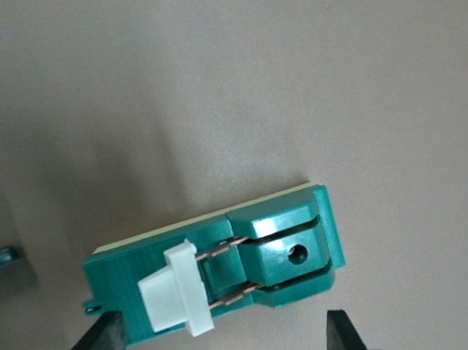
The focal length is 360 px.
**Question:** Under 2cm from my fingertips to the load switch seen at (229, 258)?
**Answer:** No

